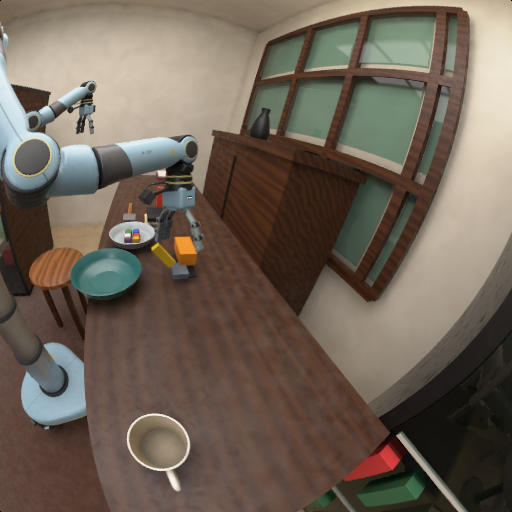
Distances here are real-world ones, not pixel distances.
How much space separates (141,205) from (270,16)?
255.4cm

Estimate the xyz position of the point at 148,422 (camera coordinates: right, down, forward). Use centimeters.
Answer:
(-16.7, 25.9, 23.9)

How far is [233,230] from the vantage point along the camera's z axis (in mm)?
1252

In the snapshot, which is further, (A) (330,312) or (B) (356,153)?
(A) (330,312)

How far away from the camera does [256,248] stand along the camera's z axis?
1.039 metres

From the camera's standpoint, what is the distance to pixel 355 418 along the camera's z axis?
14.59 inches

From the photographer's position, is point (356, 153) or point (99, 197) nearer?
point (356, 153)

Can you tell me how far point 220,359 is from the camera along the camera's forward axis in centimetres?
45.3

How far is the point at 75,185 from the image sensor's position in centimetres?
22.6

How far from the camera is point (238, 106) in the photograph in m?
2.381

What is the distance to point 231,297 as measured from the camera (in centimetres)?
64.4

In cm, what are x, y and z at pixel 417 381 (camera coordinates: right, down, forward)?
(44.3, 34.5, 41.1)

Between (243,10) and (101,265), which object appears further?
(243,10)

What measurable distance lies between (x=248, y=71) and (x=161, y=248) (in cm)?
285.3

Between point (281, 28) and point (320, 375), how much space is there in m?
3.027

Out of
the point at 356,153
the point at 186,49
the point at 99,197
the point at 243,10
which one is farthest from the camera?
the point at 99,197

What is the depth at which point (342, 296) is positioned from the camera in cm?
127.4

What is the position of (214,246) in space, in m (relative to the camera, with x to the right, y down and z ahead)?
(-0.169, -0.039, 0.873)

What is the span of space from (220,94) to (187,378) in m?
3.000

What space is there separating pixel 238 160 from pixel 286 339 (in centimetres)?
100.7

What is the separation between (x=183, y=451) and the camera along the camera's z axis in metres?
0.251

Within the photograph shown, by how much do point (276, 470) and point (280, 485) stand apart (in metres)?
0.033

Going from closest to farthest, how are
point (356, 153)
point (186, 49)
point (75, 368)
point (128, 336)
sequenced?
point (128, 336), point (75, 368), point (356, 153), point (186, 49)
